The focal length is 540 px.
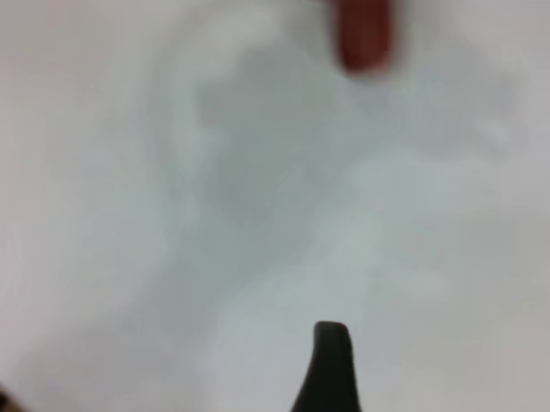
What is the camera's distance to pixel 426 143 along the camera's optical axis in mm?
302

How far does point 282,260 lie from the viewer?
0.33m

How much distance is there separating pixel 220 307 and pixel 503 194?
184 mm

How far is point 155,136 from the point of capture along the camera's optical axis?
0.29m

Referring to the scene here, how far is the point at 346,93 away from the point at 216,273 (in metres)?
0.13

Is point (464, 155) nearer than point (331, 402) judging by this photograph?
No

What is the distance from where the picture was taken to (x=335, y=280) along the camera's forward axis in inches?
13.44

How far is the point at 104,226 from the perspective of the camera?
1.017 ft

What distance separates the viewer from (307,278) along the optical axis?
339 mm

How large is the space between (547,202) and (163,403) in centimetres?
28.2

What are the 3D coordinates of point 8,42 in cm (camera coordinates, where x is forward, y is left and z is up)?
(25.9, 12.7, 7.8)

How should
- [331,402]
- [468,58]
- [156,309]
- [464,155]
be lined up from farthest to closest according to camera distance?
[156,309] > [464,155] > [468,58] > [331,402]

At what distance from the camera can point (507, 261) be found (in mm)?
346

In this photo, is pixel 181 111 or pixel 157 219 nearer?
pixel 181 111

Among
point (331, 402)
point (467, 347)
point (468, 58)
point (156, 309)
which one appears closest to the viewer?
point (331, 402)

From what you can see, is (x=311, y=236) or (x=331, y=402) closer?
(x=331, y=402)

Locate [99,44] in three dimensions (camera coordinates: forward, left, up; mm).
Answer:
(263, 85, 78)

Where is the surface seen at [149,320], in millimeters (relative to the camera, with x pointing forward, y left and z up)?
(343, 80, -73)

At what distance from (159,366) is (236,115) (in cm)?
18.2

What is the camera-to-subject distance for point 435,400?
0.40 metres

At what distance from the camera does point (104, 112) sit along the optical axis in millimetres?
279

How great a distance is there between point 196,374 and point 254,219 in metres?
0.12

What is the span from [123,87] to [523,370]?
1.097 feet
